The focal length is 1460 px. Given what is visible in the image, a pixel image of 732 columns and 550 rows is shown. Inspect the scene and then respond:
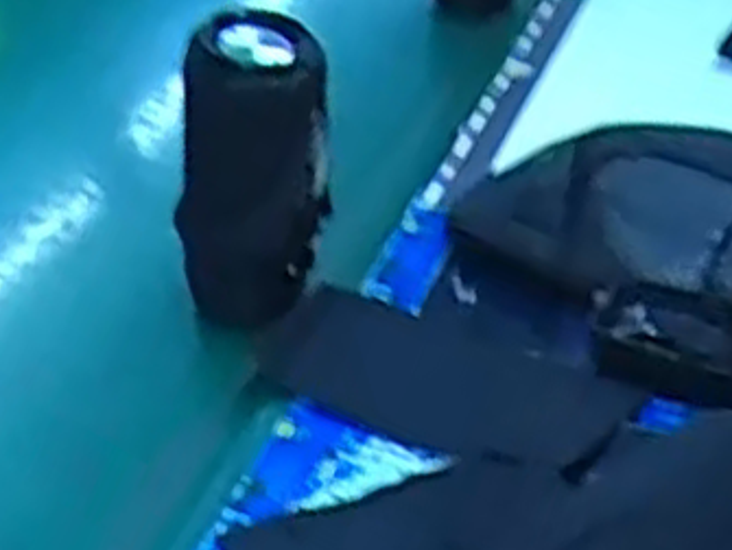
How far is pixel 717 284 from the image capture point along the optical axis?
67.0cm

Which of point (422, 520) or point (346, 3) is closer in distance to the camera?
point (422, 520)

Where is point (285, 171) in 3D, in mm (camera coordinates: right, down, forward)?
(-36, -46, 655)

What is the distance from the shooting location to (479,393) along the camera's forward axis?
66.3cm

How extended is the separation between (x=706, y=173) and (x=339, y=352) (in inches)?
7.42

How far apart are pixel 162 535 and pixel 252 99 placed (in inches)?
7.52

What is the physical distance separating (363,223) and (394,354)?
1.754 ft

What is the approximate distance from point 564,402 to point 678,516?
147 millimetres

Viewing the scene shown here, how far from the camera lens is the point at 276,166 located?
65.3cm

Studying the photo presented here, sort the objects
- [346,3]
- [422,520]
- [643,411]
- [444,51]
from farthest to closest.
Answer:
1. [346,3]
2. [444,51]
3. [643,411]
4. [422,520]

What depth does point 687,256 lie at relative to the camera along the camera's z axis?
0.711 metres

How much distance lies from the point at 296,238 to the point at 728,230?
199 mm

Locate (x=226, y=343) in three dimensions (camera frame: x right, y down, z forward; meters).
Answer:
(-0.066, 0.033, 0.689)

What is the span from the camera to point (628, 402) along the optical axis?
632 millimetres

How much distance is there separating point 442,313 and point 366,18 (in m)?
0.421

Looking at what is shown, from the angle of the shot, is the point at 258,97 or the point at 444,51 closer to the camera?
the point at 258,97

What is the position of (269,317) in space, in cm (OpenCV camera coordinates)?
(-4.5, 2.0, 68.2)

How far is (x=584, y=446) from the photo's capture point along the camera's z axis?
1.936ft

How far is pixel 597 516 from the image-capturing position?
1.674ft

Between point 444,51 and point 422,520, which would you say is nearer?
point 422,520

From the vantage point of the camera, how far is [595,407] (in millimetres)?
622

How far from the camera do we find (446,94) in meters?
1.040

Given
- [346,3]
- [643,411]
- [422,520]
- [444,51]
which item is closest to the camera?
[422,520]
